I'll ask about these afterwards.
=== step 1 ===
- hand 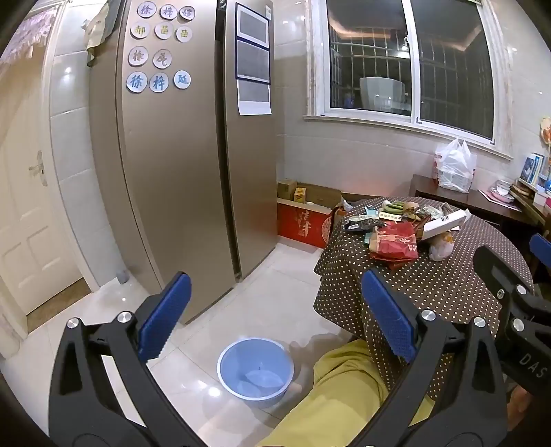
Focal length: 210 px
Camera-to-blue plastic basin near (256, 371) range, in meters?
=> 0.705
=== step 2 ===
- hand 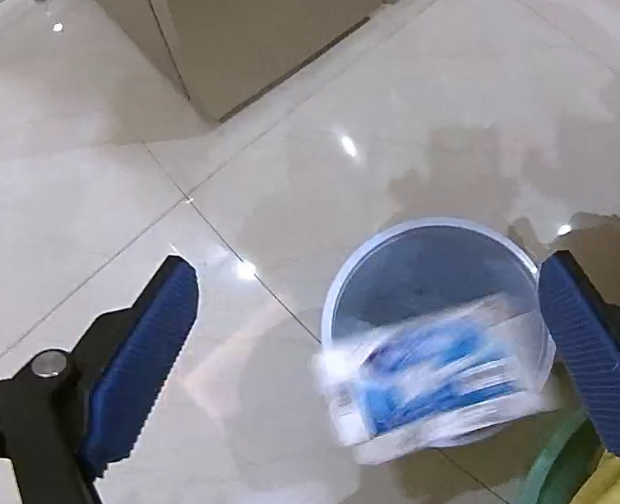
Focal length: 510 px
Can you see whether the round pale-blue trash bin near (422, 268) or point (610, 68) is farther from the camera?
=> point (610, 68)
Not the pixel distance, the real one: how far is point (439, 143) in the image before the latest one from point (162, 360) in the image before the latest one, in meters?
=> 2.007
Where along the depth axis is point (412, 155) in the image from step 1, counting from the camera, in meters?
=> 1.181
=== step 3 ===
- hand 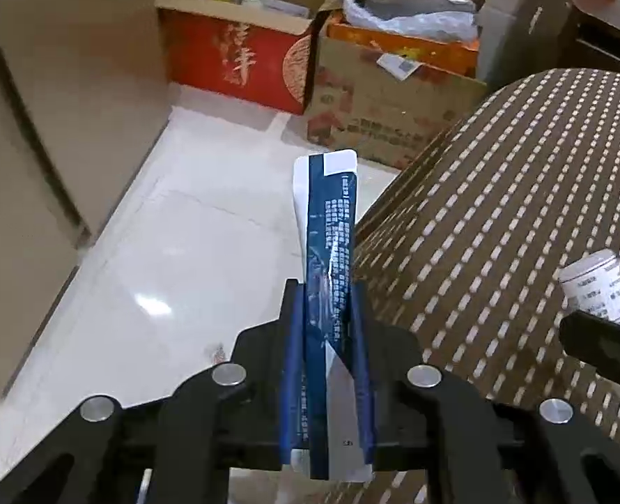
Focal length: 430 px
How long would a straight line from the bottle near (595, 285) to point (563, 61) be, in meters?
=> 0.686
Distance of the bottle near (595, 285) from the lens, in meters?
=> 0.132
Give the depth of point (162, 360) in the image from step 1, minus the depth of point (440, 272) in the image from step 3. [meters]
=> 0.527
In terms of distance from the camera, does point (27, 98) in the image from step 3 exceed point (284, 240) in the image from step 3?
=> Nope.
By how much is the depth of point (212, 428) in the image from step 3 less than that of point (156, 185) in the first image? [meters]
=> 0.592
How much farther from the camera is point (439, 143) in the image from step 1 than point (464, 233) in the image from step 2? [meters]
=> 0.499
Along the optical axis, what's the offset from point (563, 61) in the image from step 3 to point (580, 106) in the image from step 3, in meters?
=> -0.338
